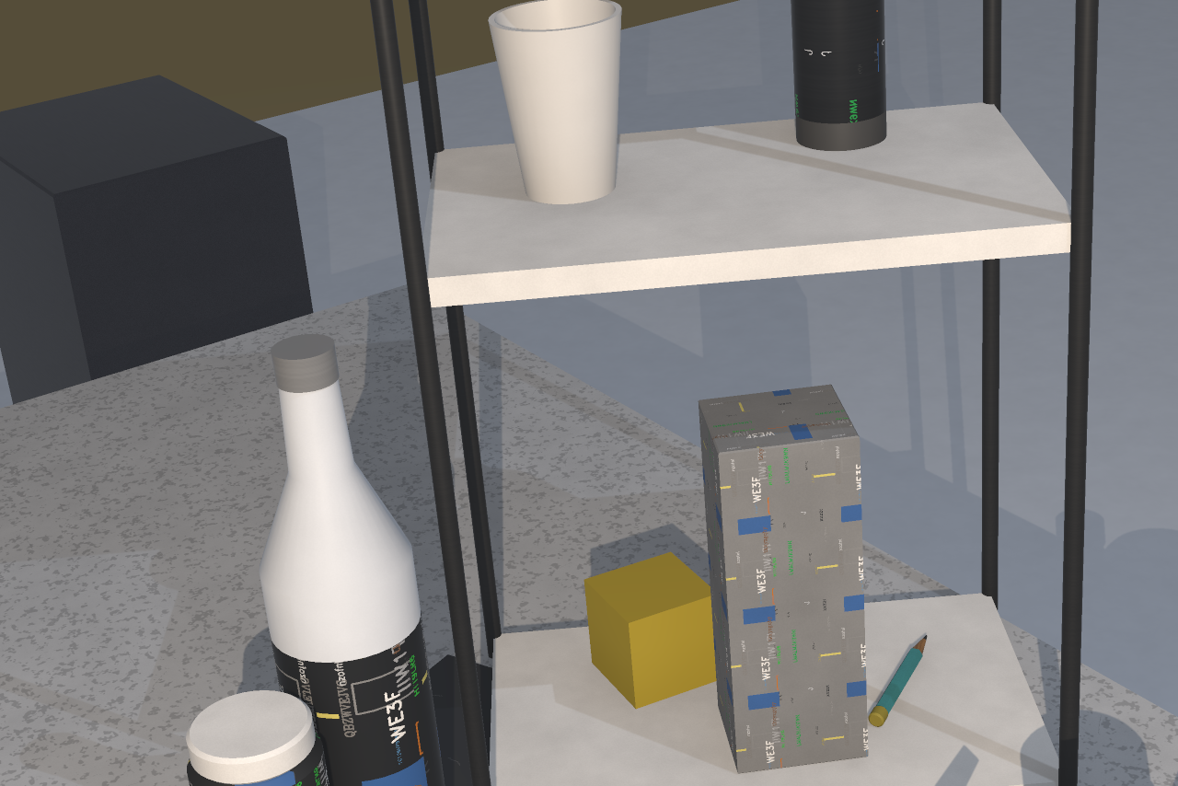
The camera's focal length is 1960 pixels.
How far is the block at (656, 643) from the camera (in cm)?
115.3
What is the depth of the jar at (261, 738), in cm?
92.8
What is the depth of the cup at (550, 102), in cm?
97.1
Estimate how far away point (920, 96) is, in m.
5.273
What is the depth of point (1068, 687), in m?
1.011
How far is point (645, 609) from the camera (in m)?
1.122
